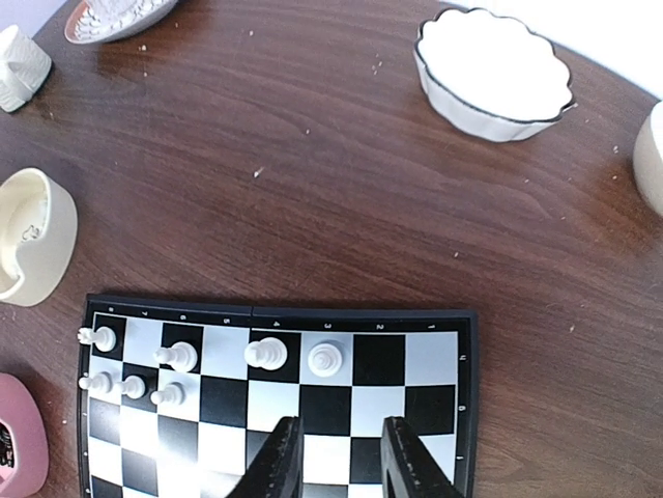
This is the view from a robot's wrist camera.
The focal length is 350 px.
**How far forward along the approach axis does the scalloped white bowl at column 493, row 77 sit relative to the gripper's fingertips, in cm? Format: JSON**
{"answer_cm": 25.0}

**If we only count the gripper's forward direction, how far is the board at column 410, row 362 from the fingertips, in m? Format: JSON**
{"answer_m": 0.093}

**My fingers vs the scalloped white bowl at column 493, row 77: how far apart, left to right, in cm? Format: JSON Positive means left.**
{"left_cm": -14.0}

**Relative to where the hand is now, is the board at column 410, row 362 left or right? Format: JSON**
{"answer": "right"}

